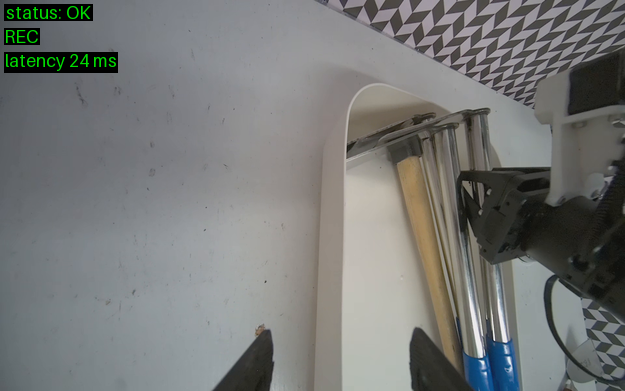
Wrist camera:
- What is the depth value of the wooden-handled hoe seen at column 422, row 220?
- 28.2 cm
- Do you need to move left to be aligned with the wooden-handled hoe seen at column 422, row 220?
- No
